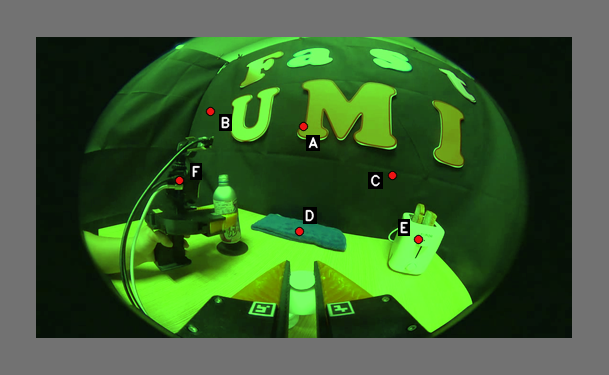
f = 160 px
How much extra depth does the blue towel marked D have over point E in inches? 10.5
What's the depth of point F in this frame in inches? 8.1
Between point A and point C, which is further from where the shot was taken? point A
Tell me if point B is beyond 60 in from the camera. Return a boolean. false
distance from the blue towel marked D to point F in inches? 17.9
